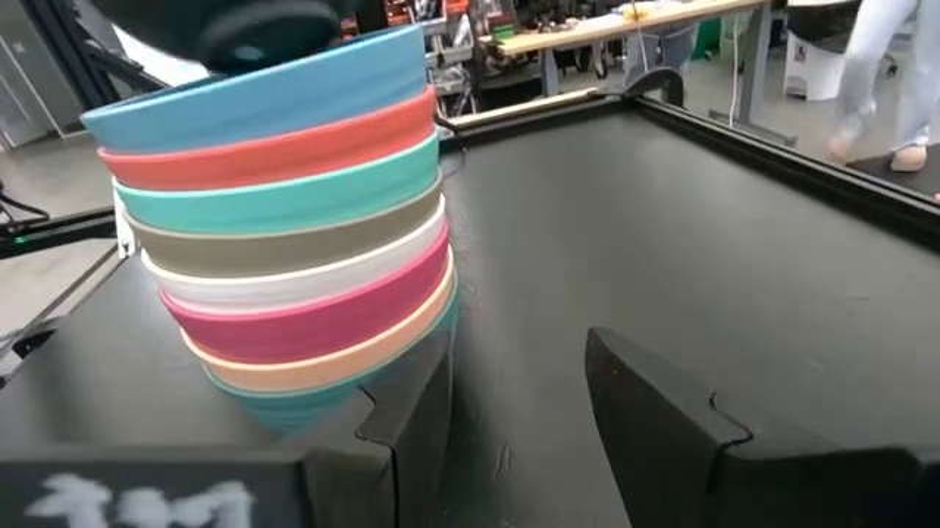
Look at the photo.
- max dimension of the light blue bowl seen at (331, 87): 12 centimetres
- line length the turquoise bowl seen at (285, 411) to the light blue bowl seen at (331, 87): 15 centimetres
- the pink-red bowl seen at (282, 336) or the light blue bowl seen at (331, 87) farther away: The pink-red bowl
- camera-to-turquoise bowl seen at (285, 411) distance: 22 centimetres
